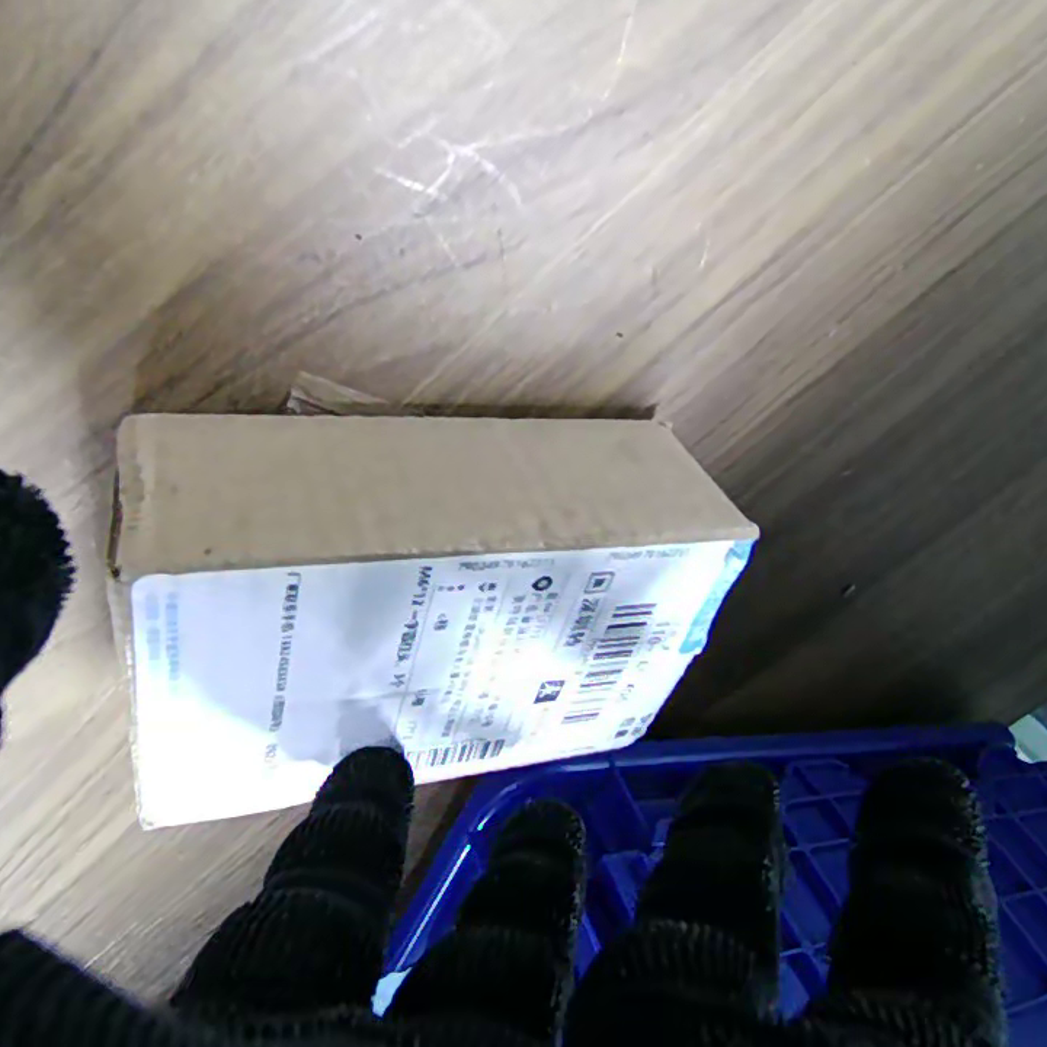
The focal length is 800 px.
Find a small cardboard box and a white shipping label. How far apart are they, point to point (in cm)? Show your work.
Small cardboard box: at (429, 583), depth ≈ 13.8 cm
White shipping label: at (500, 659), depth ≈ 15.7 cm
Gap in the image plane ≈ 2.1 cm
Depth gap = 15.7 − 13.8 = 1.9 cm
Total distance = √(gap in the image plane² + depth gap²) = √(2.1² + 1.9²) = 2.8 cm
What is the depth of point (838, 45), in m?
0.151
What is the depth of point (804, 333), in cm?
19.3
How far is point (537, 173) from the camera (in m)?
0.150
